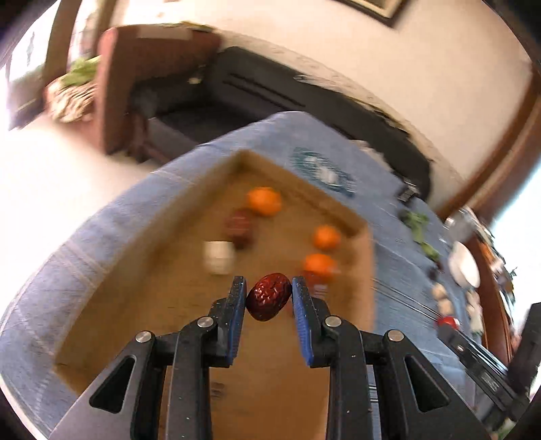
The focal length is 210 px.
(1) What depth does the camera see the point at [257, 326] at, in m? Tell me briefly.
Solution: It's about 0.158 m away.
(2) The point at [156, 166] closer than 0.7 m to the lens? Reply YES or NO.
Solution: NO
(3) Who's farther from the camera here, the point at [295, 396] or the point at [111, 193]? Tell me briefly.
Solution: Probably the point at [111, 193].
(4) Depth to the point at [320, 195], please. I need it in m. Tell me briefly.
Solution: Its depth is about 0.267 m.
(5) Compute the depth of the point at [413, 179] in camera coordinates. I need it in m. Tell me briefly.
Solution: The point at [413, 179] sits about 1.177 m away.
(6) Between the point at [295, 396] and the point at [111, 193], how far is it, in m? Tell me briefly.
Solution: I'd say 1.305 m.
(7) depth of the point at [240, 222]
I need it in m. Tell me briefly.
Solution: 0.191 m.
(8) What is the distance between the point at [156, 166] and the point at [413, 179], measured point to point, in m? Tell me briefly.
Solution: I'd say 1.778 m.
